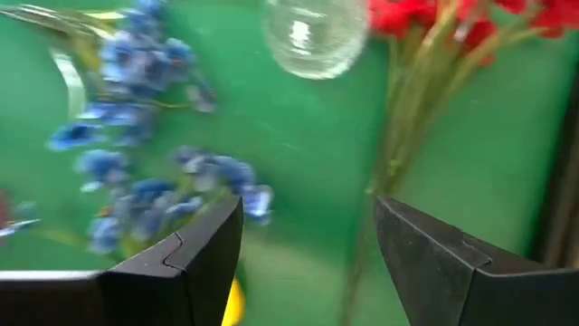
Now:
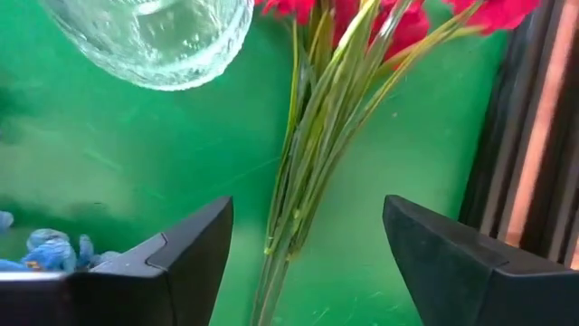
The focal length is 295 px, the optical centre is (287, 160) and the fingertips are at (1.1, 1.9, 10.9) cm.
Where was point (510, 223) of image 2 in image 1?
out of view
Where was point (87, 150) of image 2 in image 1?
[255, 121]
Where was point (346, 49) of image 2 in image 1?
[431, 48]
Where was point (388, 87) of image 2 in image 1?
[465, 73]
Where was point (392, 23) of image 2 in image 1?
[465, 30]
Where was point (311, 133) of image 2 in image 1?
[403, 107]
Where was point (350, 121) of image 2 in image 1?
[434, 100]
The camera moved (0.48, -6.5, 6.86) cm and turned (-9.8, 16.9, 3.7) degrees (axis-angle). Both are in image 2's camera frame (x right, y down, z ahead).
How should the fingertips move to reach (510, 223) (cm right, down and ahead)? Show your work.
Match in image 1: out of view, so can't triangulate
Estimated depth ≈ 18.7 cm
Right of the camera ≈ 14.4 cm
Down from the camera ≈ 4.0 cm
From the fingertips = (right, down, depth) - fingertips = (14.4, 4.0, 18.7) - (1.1, 1.9, 10.9) = (13.3, 2.1, 7.8) cm
Between the fingers? no
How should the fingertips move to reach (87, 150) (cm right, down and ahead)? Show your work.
Match in image 1: (255, 121)
Lens distortion: small
With the camera's turn undone = (255, 121) rotated by (9.8, -16.9, -3.7) degrees = (153, 67)
Parallax in y = 67 - 150 = -83 px
Pixels from centre = 67 - 160 = -93 px
Depth = (focal length * move down - pixels from centre * move ahead) / parallax = (295 * (-6.5) - (-93) * 6.86) / (-83) = (-1917.5 - (-637.98)) / (-83) = -1279.52 / (-83) = 15.4 cm
Right of the camera ≈ -10.6 cm
Down from the camera ≈ -0.5 cm
From the fingertips = (right, down, depth) - fingertips = (-10.6, -0.5, 15.4) - (1.1, 1.9, 10.9) = (-11.7, -2.4, 4.5) cm
Between the fingers? no
